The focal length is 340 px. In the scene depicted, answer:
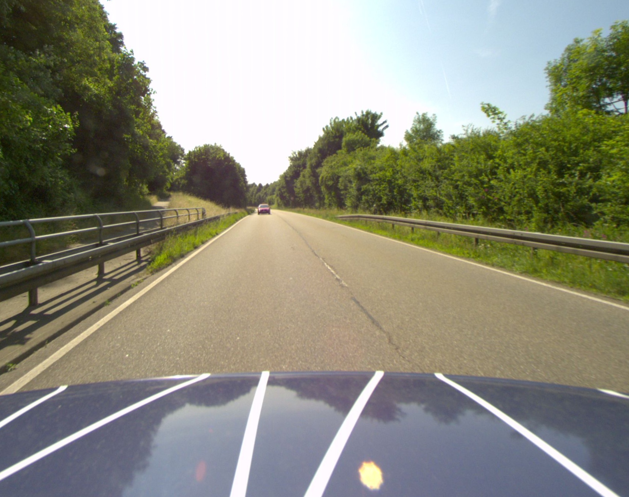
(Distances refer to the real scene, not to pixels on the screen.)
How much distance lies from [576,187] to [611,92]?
6.21 meters

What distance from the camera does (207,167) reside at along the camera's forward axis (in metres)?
50.2

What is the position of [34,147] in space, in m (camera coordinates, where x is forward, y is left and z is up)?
(8.48, 8.20, 2.88)

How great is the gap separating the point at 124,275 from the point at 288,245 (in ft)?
21.1

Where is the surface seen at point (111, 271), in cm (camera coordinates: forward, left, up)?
(725, 466, -55)

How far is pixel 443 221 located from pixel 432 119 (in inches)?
565

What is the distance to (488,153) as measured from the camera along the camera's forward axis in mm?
13775

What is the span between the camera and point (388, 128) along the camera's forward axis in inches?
1683

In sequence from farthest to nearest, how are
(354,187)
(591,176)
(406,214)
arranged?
(354,187) > (406,214) > (591,176)

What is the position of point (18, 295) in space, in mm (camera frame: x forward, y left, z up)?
(3739, 3616, -595)

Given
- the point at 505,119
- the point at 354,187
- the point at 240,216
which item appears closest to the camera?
the point at 505,119

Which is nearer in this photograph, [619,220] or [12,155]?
[12,155]

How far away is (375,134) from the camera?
139ft

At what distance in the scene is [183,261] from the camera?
9.22 meters

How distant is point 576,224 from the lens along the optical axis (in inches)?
437

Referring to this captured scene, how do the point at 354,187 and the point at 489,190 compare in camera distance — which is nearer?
the point at 489,190

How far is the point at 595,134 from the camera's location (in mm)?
10589

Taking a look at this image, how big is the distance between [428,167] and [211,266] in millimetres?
11767

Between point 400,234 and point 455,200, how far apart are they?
275cm

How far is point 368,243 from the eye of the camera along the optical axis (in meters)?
13.0

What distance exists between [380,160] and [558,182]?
1723 cm

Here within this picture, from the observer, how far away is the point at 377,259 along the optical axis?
31.8ft

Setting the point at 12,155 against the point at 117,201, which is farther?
the point at 117,201
